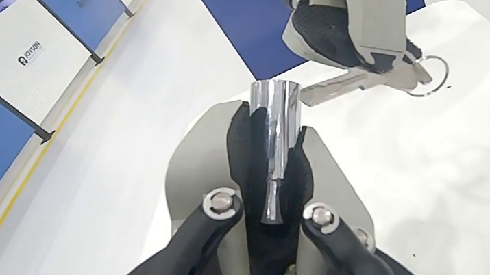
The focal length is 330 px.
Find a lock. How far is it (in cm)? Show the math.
Pixel: (278, 137)
Opposite edges: (275, 80), (275, 224)
Size in the image = 224 - 80 = 144 px
Actual size ~ 5.0 cm
Depth = focal length * actual size / size in the image = 330 * 5.0 / 144 = 11.5 cm
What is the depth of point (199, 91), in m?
2.250
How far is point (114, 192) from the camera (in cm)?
193.5
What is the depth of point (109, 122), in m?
2.712
